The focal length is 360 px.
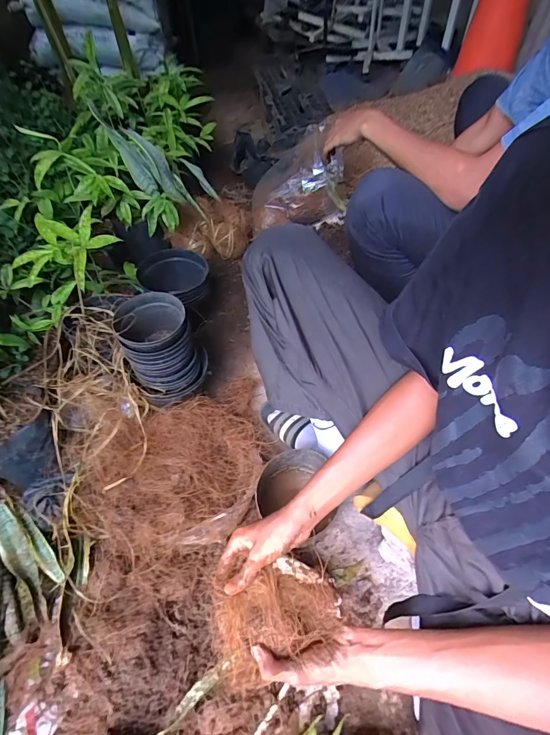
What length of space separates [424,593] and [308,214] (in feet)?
3.413

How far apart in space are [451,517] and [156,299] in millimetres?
603

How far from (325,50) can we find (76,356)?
73.89 inches

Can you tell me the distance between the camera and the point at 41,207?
902 millimetres

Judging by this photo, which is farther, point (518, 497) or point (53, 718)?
point (53, 718)

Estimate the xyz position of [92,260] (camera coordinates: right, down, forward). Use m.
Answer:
(-0.472, -0.276, 0.924)

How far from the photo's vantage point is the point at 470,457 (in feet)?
1.231

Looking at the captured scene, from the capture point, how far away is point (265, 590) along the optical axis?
45.2 cm

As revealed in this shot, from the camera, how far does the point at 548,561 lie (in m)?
0.287

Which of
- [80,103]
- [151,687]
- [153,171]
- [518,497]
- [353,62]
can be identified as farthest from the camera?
[353,62]

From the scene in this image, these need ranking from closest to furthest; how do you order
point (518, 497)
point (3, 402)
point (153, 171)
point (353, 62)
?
point (518, 497)
point (3, 402)
point (153, 171)
point (353, 62)

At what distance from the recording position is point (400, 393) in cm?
45.9

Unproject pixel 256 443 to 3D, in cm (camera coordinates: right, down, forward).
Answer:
(-3.9, 15.8, 74.3)

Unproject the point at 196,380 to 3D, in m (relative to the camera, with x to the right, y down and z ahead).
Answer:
(-0.165, 0.028, 0.751)

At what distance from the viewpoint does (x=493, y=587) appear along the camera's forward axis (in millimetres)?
381

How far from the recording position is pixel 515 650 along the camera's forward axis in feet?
1.131

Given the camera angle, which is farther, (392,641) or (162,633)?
(162,633)

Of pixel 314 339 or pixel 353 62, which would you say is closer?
pixel 314 339

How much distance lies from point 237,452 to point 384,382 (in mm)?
357

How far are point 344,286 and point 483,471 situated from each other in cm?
27.0

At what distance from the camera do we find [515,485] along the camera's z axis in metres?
0.338

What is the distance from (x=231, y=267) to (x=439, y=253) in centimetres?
88.0

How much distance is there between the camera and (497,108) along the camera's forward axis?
74.3 cm
